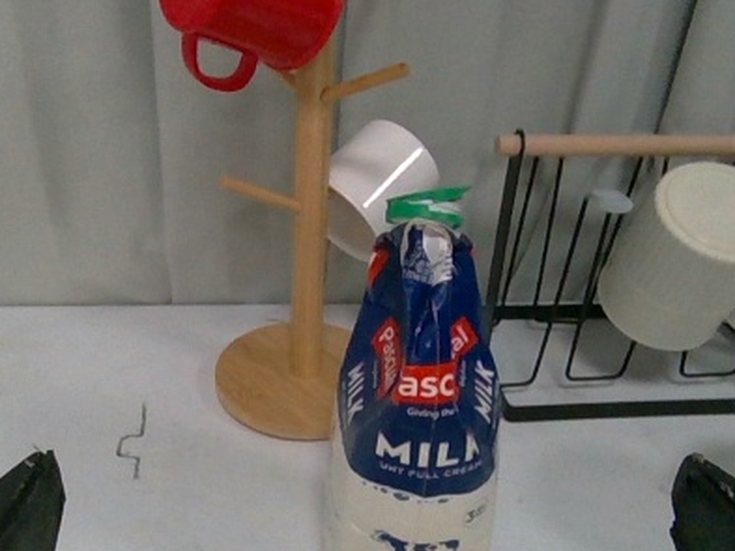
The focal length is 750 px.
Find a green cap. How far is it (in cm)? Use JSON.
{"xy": [438, 206], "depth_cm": 28.9}
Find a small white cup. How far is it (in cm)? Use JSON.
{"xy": [704, 236], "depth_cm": 40.9}
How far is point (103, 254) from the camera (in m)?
0.583
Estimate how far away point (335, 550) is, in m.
0.340
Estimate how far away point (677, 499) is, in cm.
9.9
